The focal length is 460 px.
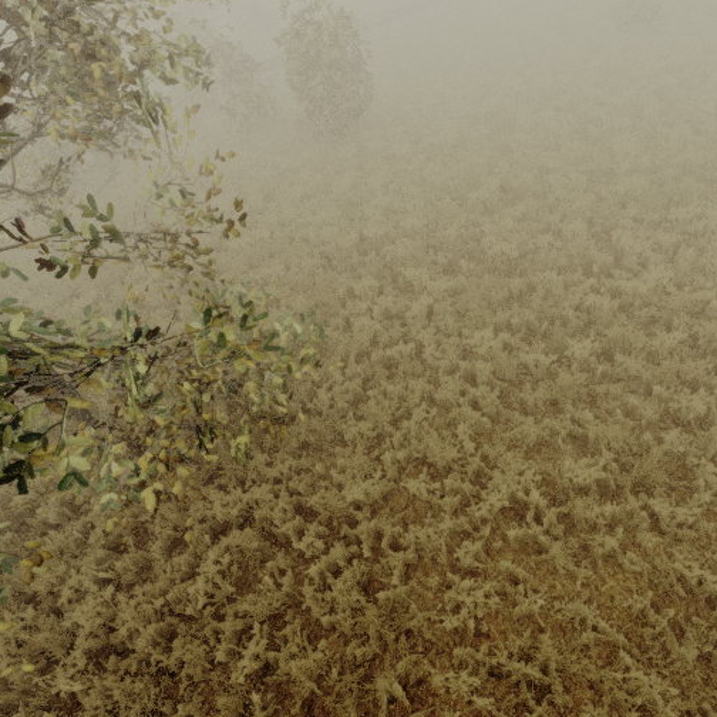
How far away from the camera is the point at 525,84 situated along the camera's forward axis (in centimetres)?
1584

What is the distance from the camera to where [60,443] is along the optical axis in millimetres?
3129

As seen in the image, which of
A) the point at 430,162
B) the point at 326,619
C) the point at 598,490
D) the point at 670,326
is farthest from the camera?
the point at 430,162

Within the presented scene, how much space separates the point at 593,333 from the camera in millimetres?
7776

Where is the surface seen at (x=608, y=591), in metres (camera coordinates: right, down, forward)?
(2.89, 2.66, 5.34)

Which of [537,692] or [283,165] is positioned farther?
[283,165]

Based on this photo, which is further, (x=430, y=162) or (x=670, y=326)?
(x=430, y=162)

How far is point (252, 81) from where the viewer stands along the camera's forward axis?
17888 millimetres

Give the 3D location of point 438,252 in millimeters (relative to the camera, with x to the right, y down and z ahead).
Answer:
(1820, -2403, 9971)

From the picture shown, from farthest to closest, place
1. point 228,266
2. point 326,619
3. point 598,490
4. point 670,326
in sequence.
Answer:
point 228,266, point 670,326, point 598,490, point 326,619

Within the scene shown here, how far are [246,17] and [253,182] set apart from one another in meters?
26.6

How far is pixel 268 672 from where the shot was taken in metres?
5.70

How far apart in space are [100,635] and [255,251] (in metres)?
8.34

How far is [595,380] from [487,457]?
2.18 metres

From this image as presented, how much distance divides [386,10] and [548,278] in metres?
33.5

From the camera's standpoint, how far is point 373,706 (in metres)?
5.22

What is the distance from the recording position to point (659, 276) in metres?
7.68

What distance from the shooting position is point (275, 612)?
236 inches

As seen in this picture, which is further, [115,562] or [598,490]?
[115,562]

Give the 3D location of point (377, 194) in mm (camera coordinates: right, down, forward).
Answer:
(579, -4810, 12881)

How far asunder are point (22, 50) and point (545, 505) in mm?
7321

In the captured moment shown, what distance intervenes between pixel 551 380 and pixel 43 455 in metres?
6.20

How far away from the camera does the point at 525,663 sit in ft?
16.8
